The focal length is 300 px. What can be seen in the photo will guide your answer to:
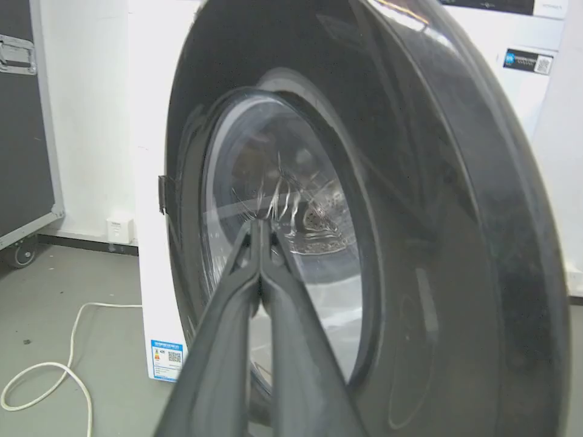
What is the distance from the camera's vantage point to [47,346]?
71.2cm

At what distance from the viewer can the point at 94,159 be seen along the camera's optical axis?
1.045 meters

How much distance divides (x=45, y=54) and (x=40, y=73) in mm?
70

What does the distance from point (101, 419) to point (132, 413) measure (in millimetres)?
58

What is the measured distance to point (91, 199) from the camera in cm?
110.1

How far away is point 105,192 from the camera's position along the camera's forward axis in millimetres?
1089

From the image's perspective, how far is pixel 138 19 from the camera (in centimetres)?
39.4

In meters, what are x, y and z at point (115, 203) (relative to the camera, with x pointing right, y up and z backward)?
(-0.687, 0.057, -1.105)

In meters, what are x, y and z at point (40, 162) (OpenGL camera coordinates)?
(-0.893, 0.200, -0.970)

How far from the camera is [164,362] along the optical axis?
2.024 feet

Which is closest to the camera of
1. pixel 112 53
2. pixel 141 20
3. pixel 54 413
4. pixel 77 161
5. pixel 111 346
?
pixel 141 20

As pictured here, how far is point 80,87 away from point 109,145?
0.712ft

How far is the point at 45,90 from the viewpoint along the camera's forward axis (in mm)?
941

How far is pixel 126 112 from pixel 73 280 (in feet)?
2.026

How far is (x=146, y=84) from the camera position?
42.5cm

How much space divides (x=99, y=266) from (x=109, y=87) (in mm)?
654

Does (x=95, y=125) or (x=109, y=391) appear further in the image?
(x=95, y=125)

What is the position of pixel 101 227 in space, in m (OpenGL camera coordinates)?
(-0.769, -0.037, -1.142)

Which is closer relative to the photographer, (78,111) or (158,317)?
(158,317)

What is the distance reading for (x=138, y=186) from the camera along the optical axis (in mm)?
480

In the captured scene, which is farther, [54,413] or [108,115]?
[108,115]

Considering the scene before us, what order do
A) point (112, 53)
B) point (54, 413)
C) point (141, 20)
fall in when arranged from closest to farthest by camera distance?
1. point (141, 20)
2. point (54, 413)
3. point (112, 53)

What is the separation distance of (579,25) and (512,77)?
2.514 ft
